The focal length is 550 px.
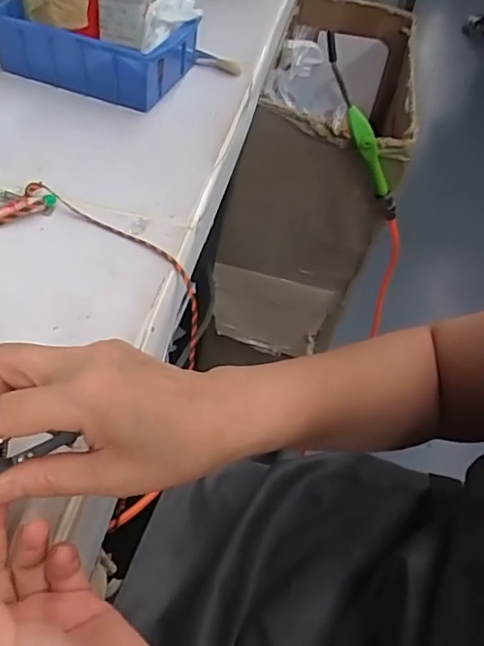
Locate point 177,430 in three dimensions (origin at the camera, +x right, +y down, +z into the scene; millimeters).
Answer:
(-31, 50, 259)

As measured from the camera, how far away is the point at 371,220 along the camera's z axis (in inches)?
33.25

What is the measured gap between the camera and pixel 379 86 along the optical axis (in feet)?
3.45

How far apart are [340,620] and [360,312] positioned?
2.131 ft

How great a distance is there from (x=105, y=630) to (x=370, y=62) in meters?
1.04

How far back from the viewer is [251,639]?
17.75 inches

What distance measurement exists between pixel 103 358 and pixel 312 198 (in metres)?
0.60

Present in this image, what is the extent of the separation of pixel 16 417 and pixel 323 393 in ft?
0.56

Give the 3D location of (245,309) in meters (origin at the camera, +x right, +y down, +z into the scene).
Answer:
(0.007, -0.025, 1.012)

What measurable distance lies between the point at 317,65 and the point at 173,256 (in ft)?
2.40

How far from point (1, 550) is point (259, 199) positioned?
2.066ft

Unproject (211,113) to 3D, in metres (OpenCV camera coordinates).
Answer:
(-0.034, -0.232, 0.609)

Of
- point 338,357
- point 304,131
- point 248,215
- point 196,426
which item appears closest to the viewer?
point 196,426

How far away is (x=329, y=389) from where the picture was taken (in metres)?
0.34

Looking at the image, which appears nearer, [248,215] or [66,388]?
[66,388]

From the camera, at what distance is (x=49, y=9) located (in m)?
0.57

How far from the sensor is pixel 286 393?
1.012 ft

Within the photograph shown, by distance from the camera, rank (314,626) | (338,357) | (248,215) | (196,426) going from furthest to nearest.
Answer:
(248,215) > (314,626) > (338,357) > (196,426)

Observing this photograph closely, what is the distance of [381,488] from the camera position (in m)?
0.50

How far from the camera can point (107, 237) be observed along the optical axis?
17.89 inches

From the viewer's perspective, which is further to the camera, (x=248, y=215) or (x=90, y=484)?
(x=248, y=215)

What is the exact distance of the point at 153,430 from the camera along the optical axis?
25.3 centimetres
